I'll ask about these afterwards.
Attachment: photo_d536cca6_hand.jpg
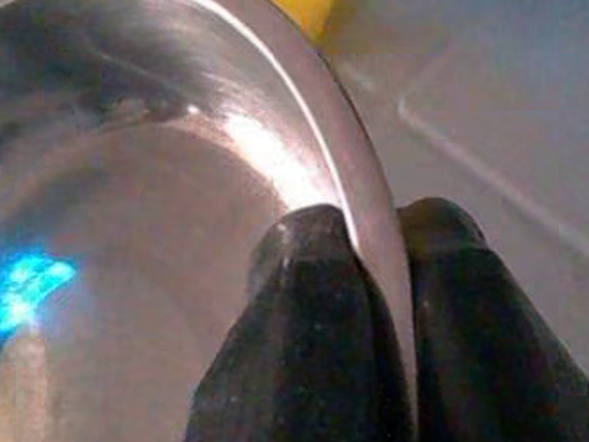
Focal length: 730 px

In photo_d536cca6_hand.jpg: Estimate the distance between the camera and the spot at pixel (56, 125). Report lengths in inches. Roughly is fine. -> About 6 inches from the camera.
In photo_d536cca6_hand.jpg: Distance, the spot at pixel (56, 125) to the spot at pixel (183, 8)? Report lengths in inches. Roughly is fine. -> 2 inches
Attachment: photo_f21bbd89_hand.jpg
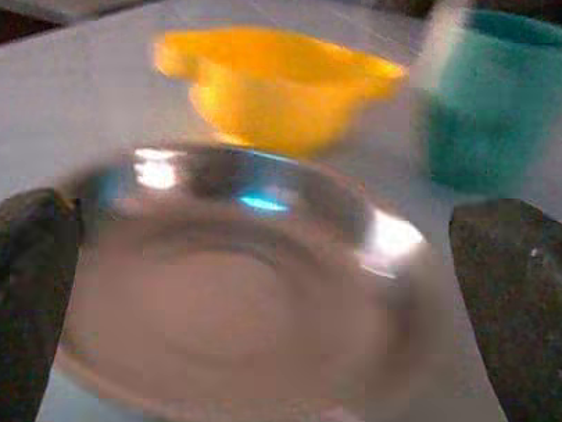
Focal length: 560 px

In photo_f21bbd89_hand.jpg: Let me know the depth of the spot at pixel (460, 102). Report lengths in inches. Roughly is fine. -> About 12 inches.
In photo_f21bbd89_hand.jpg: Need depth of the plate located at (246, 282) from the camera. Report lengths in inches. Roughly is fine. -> 9 inches or so.
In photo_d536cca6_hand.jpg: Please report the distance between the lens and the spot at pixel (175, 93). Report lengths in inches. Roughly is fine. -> It's roughly 5 inches from the lens.
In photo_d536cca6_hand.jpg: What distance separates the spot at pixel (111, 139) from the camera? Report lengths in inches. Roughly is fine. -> Close to 6 inches.
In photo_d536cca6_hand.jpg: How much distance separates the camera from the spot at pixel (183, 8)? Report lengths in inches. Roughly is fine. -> Estimated at 4 inches.
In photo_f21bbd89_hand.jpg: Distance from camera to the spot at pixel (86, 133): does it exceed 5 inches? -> yes
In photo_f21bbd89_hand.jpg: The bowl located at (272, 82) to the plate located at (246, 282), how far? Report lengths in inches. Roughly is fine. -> Estimated: 5 inches.
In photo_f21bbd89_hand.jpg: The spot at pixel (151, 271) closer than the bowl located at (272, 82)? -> yes
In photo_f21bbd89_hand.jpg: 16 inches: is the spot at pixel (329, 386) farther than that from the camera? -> no
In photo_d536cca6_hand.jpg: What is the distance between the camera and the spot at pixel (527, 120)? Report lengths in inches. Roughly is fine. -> Around 7 inches.
